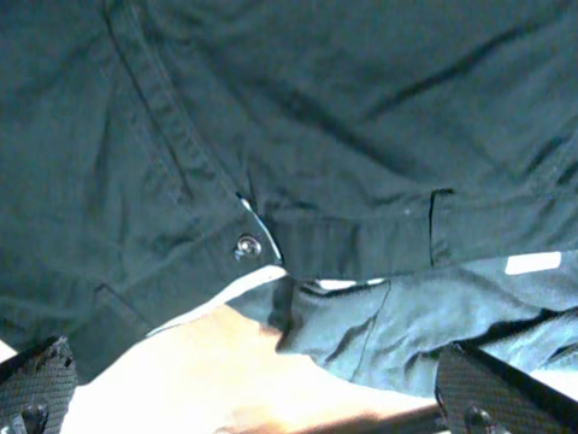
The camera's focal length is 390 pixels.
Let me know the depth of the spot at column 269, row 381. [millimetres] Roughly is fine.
335
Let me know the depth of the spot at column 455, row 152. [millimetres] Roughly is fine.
236
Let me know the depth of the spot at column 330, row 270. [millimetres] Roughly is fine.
259
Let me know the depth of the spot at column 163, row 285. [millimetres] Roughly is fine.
259
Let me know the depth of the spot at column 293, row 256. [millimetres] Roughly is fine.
258
